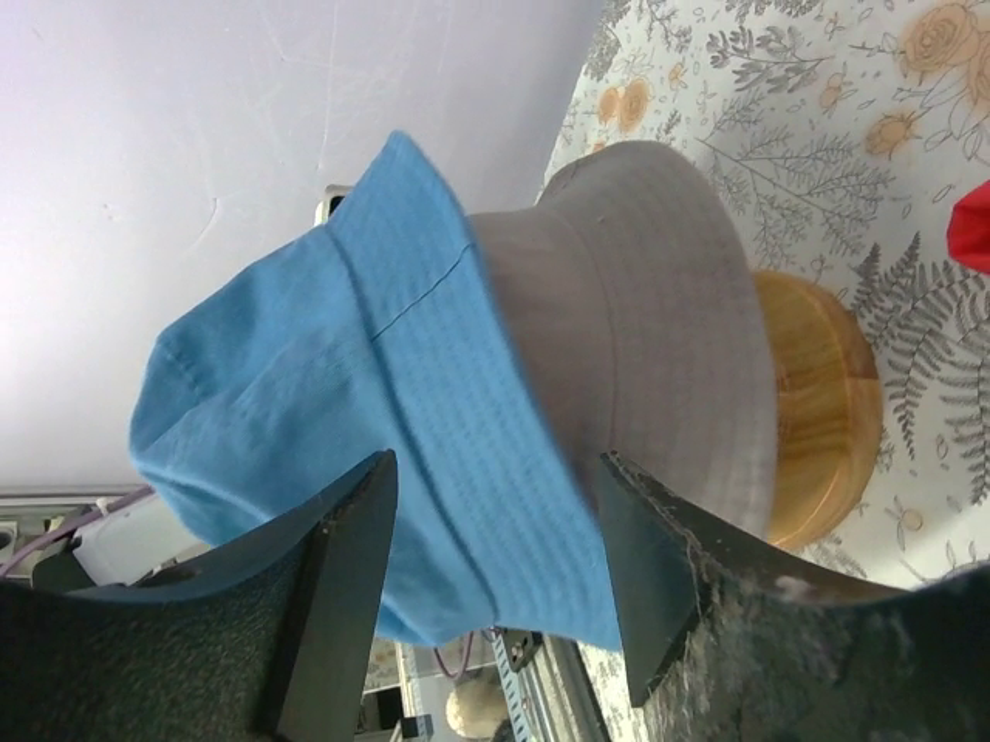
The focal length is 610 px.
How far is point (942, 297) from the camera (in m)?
0.25
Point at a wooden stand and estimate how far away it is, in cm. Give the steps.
Position in the image: (829, 402)
Edges: (815, 287), (827, 532)
Apparent size = sqrt((827 - 815)**2 + (532 - 287)**2) = 245 px
Real size ~ 11.8 cm
Depth = focal length * real size / apparent size = 610 * 11.8 / 245 = 29.4 cm
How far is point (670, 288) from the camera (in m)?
0.22
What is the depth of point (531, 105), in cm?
63.3
